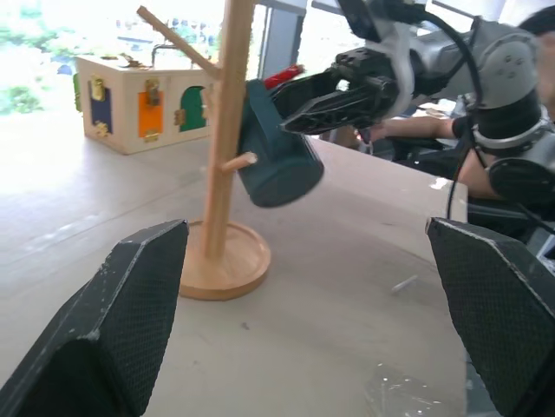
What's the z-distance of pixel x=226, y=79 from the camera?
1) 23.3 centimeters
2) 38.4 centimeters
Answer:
1
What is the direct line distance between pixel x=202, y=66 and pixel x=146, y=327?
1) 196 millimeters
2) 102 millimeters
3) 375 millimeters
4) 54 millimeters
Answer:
1
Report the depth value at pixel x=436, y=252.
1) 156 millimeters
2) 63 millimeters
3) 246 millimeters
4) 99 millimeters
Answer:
4
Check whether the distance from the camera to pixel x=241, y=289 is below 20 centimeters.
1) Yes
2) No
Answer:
2
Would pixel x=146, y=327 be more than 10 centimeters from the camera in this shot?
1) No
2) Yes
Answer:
1
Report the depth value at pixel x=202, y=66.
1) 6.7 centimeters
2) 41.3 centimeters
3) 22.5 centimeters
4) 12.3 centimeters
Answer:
3
